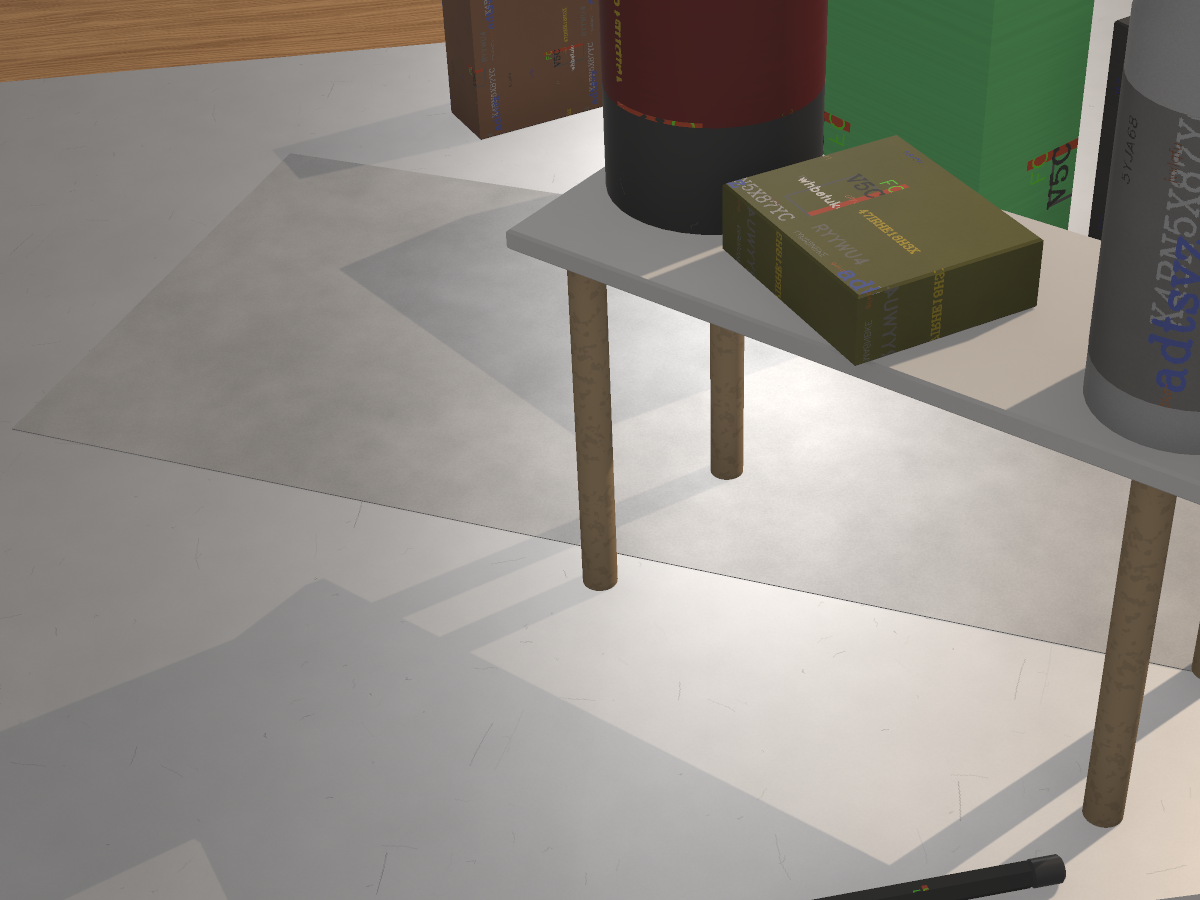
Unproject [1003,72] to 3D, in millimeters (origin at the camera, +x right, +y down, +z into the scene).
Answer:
(173, -162, 875)

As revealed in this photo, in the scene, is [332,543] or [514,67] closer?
[332,543]

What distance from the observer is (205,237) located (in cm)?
99.9

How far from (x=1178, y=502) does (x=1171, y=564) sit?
0.130ft

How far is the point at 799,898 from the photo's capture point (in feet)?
2.126

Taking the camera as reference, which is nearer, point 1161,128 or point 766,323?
point 1161,128

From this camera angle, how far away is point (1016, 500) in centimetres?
80.9

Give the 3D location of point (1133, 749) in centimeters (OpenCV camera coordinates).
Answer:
(17.0, 9.5, 65.0)

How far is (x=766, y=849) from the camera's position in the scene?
66.5cm

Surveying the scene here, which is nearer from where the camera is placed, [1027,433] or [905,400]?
[1027,433]

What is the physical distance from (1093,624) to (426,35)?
2.004 meters

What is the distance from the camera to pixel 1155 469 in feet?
1.890

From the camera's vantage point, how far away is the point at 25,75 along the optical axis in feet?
8.408

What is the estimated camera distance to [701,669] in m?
0.736

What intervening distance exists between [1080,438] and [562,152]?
0.519 metres

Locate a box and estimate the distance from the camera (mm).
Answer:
(880, 248), 628 mm

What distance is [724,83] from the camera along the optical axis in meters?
0.655

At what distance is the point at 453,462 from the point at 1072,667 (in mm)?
266
